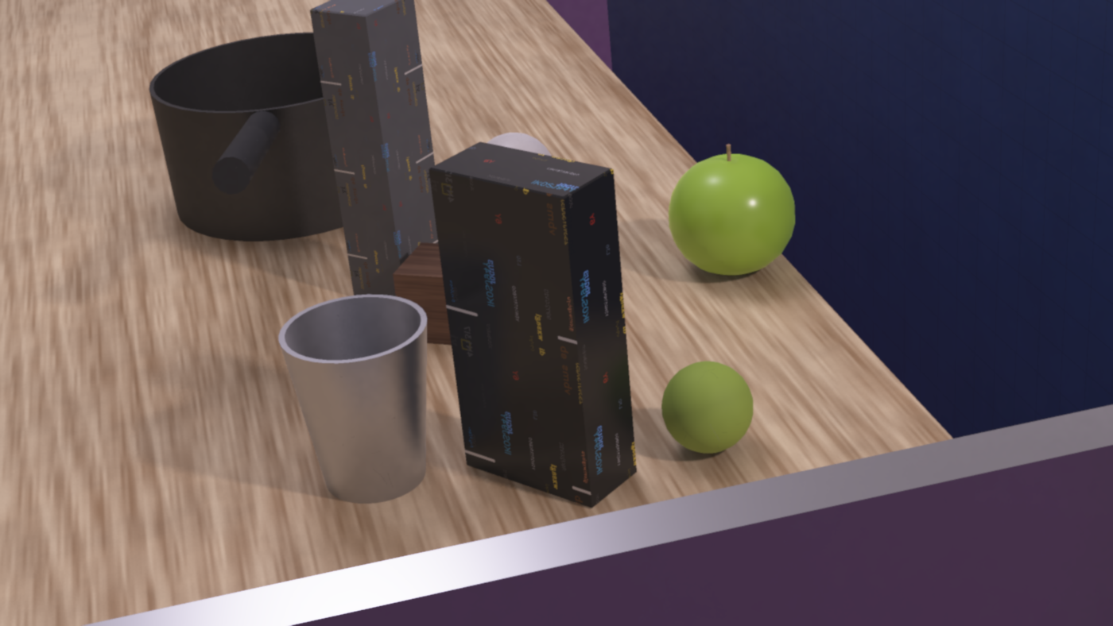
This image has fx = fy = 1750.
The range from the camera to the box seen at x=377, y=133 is 104 centimetres.
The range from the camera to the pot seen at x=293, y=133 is 117 centimetres.
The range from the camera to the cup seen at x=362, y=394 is 85 centimetres.
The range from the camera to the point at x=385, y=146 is 104 centimetres.
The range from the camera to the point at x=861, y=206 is 183 centimetres.
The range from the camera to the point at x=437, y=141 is 134 centimetres.
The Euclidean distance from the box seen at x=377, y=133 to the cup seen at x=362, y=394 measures 24 centimetres.
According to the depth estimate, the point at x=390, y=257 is 107 centimetres from the camera.
